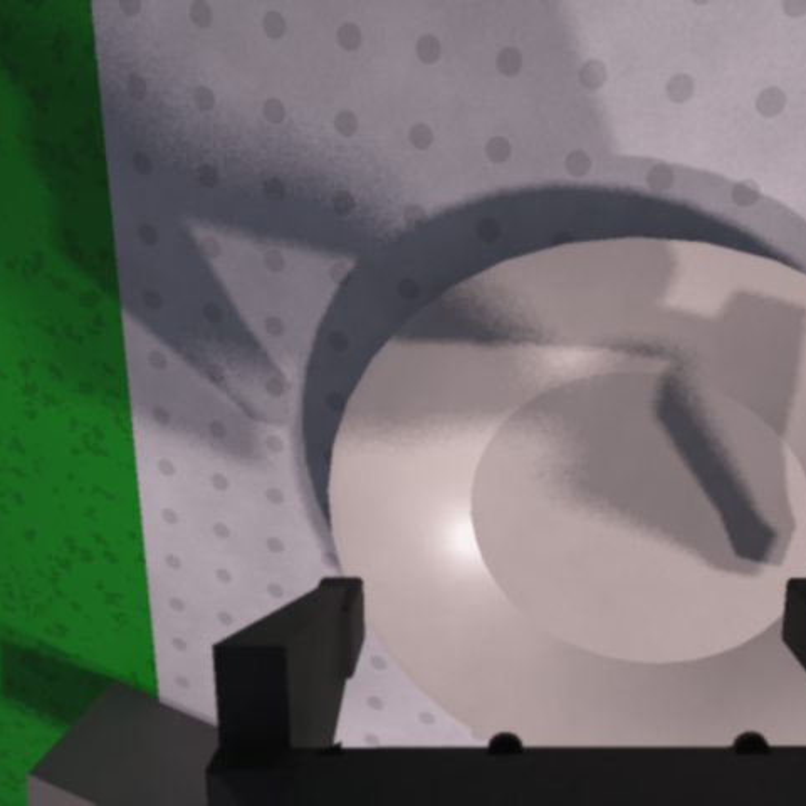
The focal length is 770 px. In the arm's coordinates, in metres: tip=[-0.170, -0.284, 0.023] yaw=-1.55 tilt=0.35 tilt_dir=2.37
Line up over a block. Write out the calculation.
Block: at (126, 756)
Where the gripper would land: (590, 541)
Offset right in the image ≈ -0.141 m
Offset up in the image ≈ -0.097 m
Image right, in the arm's axes = (cos(yaw), sin(yaw)) = (cos(-1.55), sin(-1.55)) = (0.021, -1.000)
Image up, in the arm's axes = (-sin(yaw), cos(yaw)) = (1.000, 0.021)
Move = offset right × image right + offset up × image up = -0.141 × (0.021, -1.000) + (-0.097) × (1.000, 0.021) = (-0.100, 0.139) m
Target = tip + move = (-0.170, -0.284) + (-0.100, 0.139) = (-0.270, -0.145) m
Length of the move = √((-0.100)² + 0.139²) = 0.171 m
Already lined up (within 0.02 m)? 0.171 ≥ 0.02, so no
